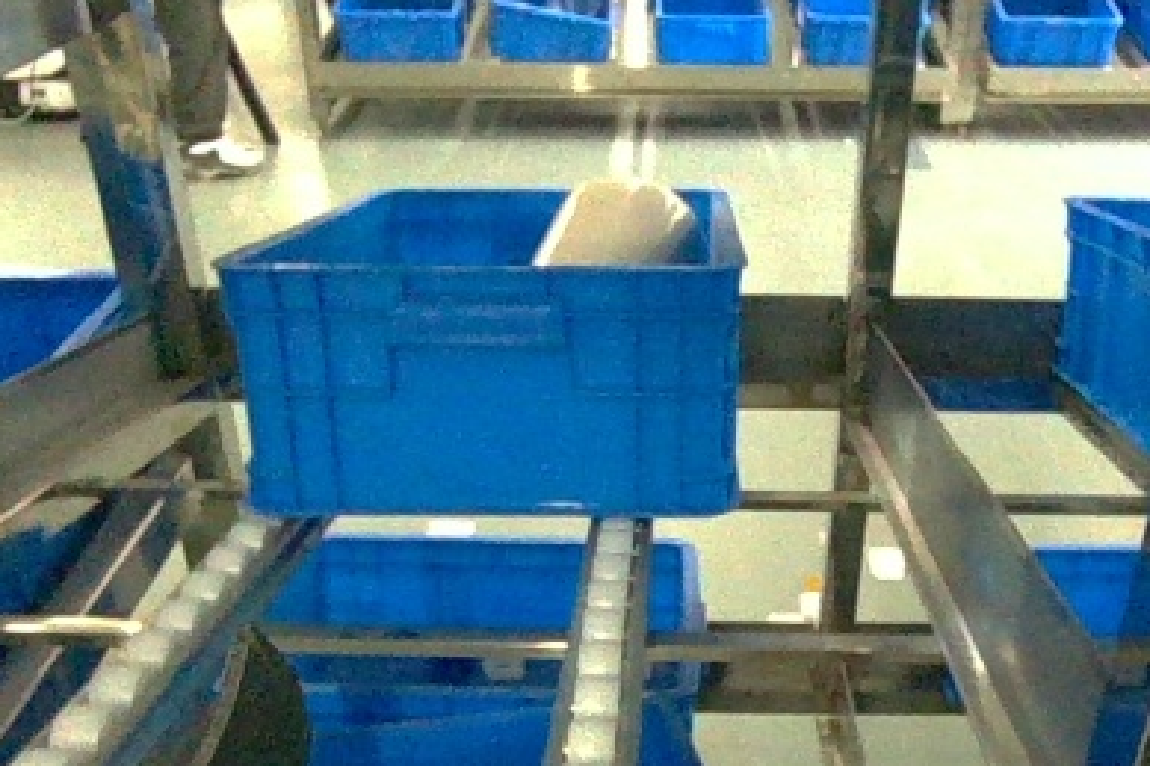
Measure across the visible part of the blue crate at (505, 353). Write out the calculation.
Physical size ≈ 30.3 cm
Opposite edges: (240, 353), (737, 353)
Size in the image = 737 − 240 = 497 px
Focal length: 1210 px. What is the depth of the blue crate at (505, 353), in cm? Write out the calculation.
Distance from the camera = focal length × physical size / size in the image = 1210 × 30.3 / 497 = 73.8 cm
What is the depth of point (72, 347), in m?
0.96
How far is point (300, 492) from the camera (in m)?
0.76
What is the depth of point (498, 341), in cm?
72.2
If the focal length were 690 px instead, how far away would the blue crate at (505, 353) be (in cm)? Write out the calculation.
Distance from the camera = focal length × physical size / size in the image = 690 × 30.3 / 497 = 42.1 cm
